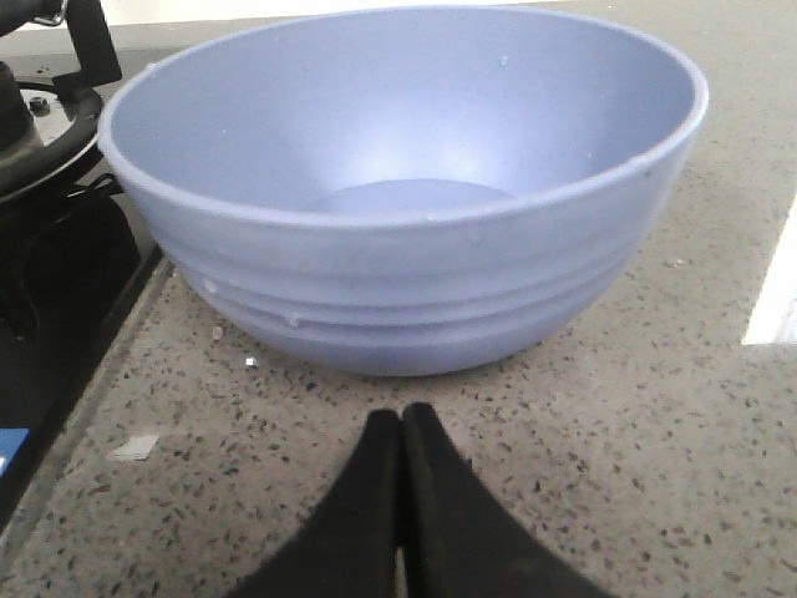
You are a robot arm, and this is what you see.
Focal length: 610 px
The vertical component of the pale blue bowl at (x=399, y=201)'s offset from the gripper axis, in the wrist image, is 2 cm up.
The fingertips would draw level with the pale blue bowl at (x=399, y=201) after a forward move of 13 cm.
